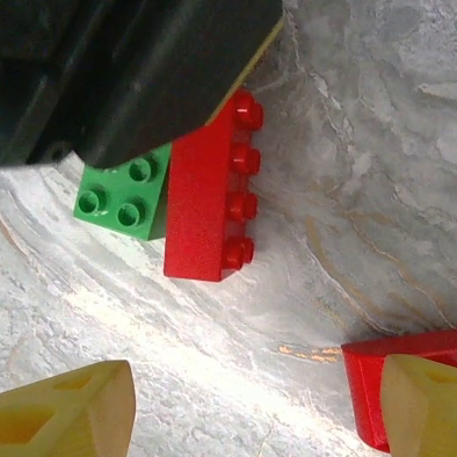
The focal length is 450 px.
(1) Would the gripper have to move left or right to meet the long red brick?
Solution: left
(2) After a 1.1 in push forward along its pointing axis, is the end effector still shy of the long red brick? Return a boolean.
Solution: true
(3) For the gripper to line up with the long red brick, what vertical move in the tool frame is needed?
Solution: up 0.5 in
